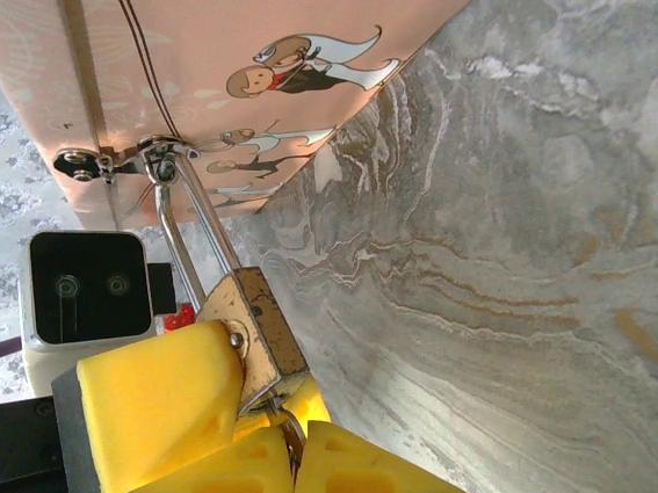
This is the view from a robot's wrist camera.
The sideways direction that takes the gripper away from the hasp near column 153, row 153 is right.
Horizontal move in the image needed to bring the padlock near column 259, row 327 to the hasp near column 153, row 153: left.
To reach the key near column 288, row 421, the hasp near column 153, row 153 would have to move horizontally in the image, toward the right.
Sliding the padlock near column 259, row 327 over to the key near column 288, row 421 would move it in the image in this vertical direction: down.
